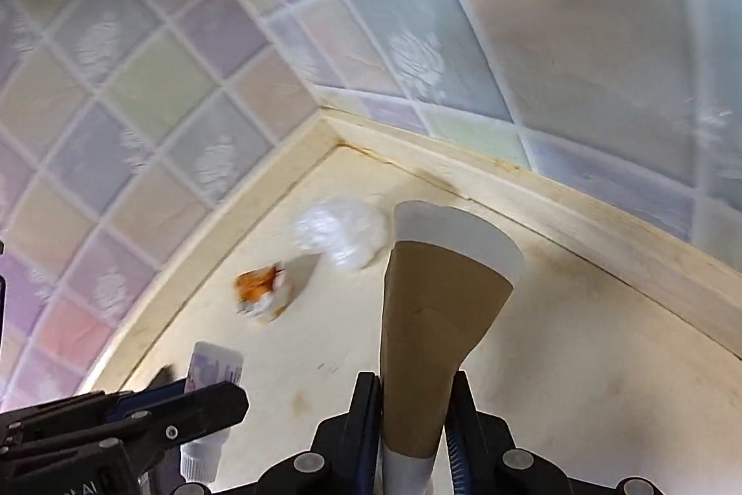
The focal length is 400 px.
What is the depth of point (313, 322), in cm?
29.6
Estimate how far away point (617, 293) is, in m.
0.196
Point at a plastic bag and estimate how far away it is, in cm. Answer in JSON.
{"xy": [343, 229], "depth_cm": 26.6}
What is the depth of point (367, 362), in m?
0.253
